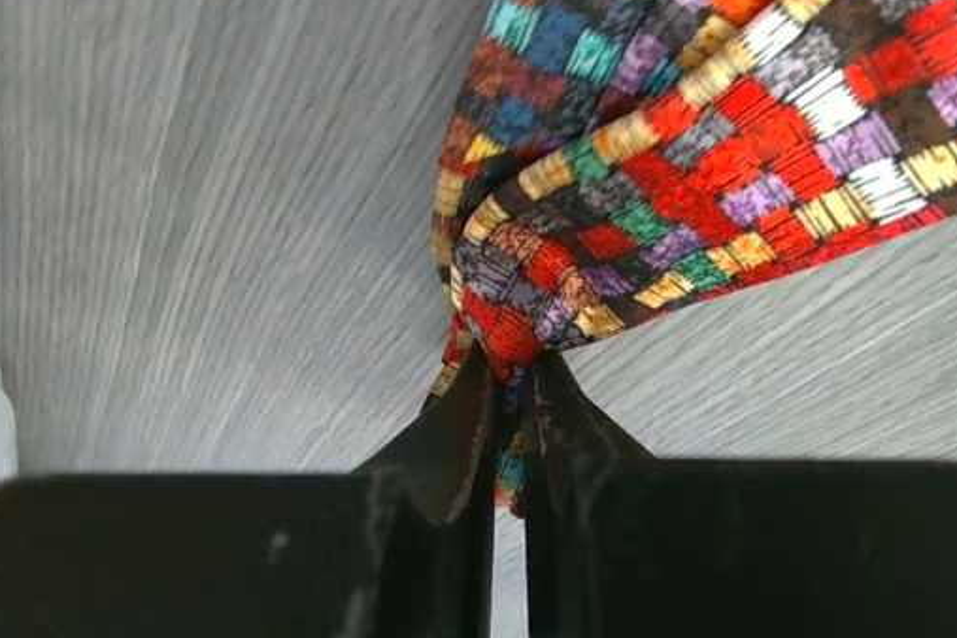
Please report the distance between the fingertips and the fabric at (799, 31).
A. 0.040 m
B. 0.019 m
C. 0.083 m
C
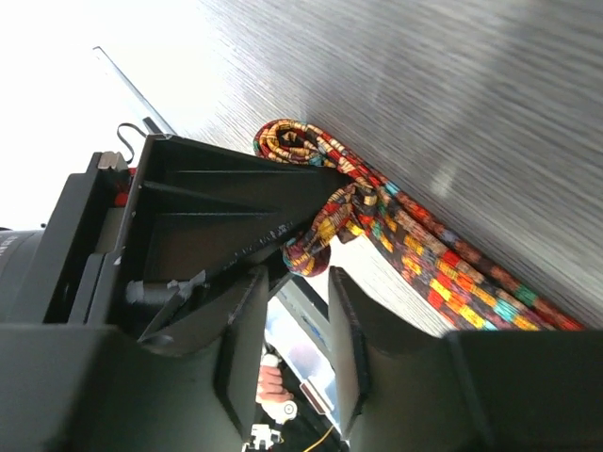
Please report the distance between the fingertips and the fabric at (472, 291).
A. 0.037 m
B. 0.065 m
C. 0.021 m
B
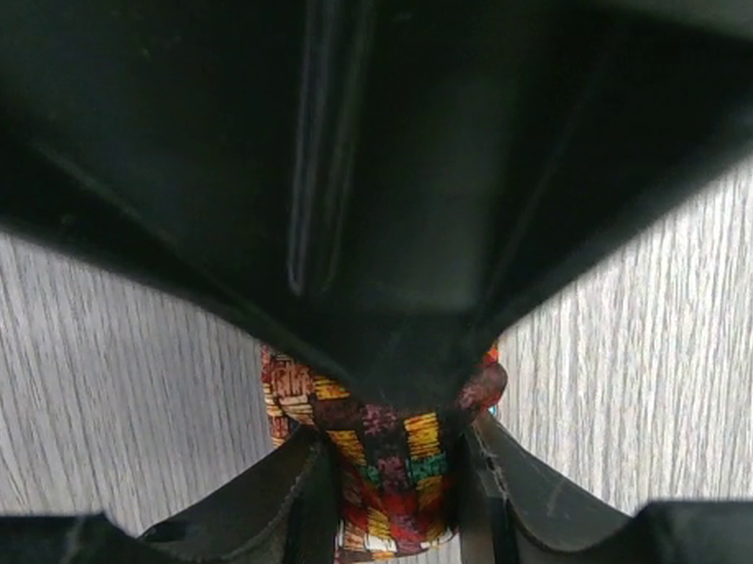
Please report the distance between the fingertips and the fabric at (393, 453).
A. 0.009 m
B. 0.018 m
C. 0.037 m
C
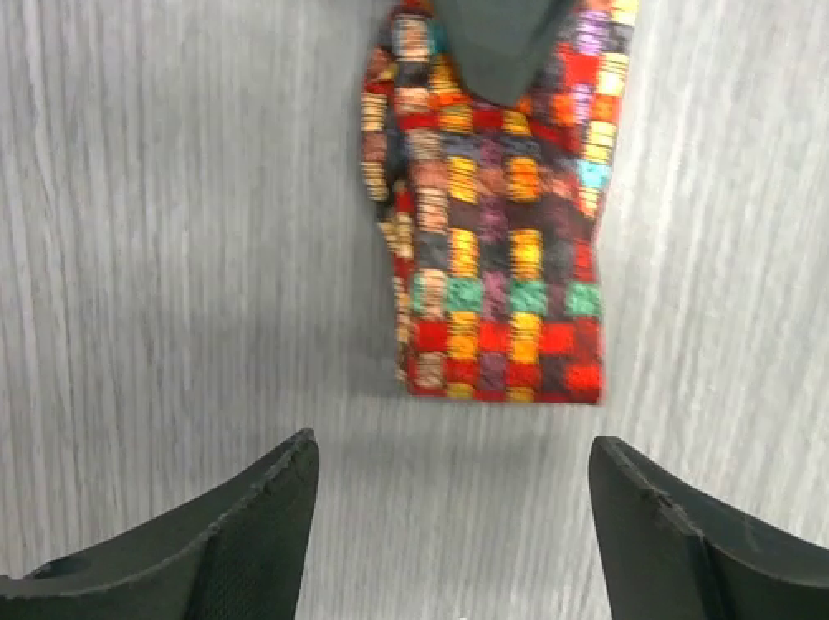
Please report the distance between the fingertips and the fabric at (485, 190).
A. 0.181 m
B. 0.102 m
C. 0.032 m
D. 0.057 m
D
